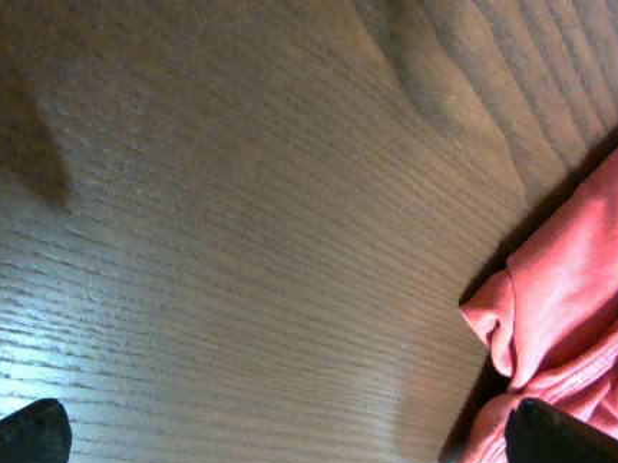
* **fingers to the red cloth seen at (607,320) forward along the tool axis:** 116 mm.
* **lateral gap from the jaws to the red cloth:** 153 mm right.
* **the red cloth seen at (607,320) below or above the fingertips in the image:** Above.
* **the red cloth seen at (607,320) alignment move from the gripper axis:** 153 mm right, 52 mm down.
